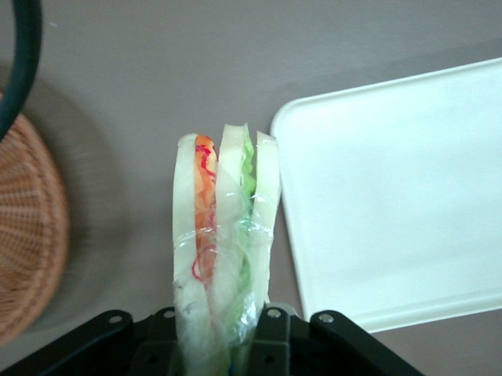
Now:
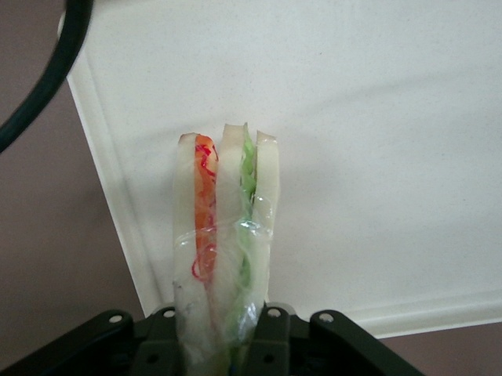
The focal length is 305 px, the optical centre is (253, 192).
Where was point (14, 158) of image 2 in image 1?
hidden
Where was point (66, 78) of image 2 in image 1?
hidden
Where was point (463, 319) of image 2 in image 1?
out of view
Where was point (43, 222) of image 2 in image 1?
hidden
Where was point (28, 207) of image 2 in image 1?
hidden
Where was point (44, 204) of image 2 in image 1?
hidden
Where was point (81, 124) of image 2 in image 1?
hidden
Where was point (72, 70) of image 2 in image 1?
hidden
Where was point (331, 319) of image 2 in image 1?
on the gripper
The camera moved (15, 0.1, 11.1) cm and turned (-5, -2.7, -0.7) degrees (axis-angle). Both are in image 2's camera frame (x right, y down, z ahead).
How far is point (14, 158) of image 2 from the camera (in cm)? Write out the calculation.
Same point in image 1: hidden, so can't triangulate
Depth by eye ~ 21.5 cm
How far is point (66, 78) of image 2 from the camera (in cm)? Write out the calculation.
Same point in image 1: hidden, so can't triangulate
Depth by eye ~ 19.9 cm
